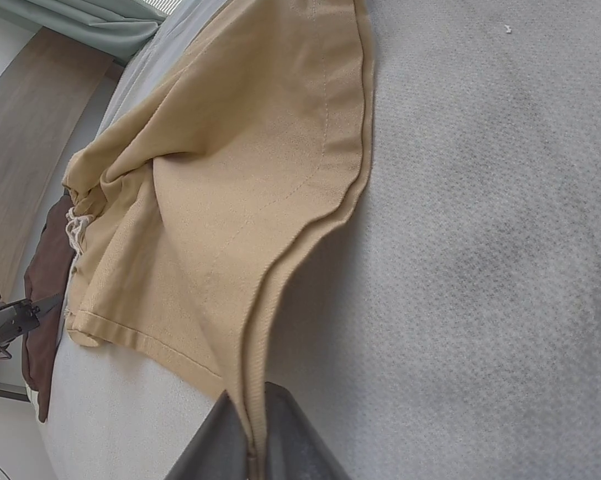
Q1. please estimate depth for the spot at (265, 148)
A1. Approximately 5.0 inches.

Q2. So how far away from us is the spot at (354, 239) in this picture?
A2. Estimated at 3.7 inches.

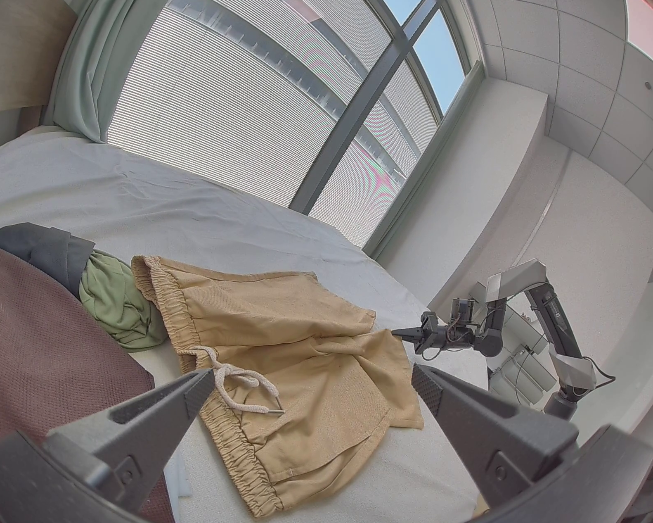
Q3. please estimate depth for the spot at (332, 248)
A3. Approximately 43.2 inches.

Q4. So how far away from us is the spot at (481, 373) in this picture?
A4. Estimated at 29.1 inches.

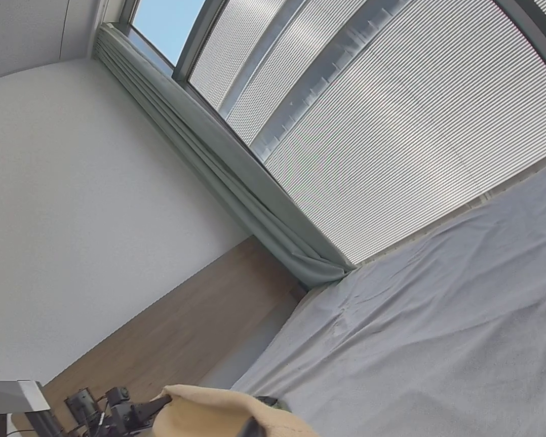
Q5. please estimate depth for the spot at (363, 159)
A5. Approximately 47.1 inches.

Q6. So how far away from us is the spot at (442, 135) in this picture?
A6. Estimated at 38.3 inches.

